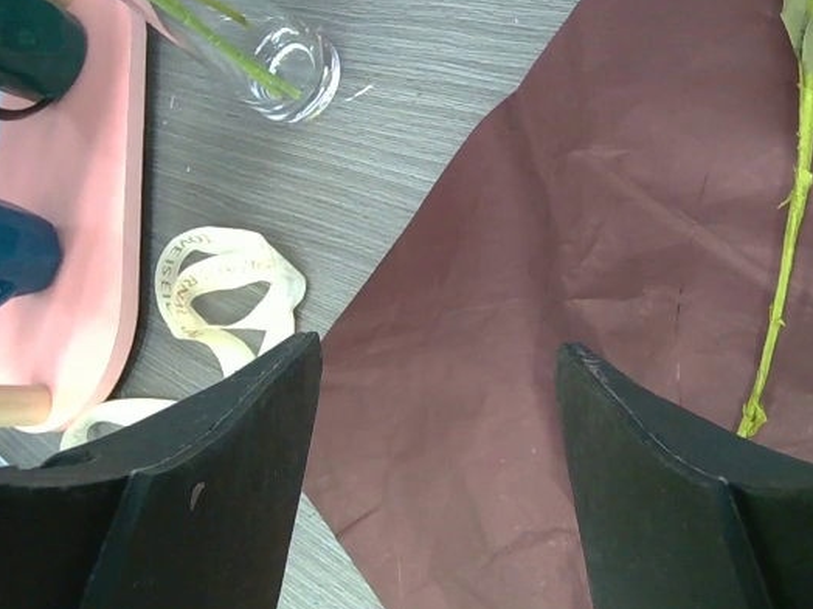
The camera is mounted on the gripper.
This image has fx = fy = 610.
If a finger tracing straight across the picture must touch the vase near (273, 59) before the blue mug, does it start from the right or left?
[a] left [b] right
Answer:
b
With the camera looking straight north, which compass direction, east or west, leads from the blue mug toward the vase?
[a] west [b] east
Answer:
b
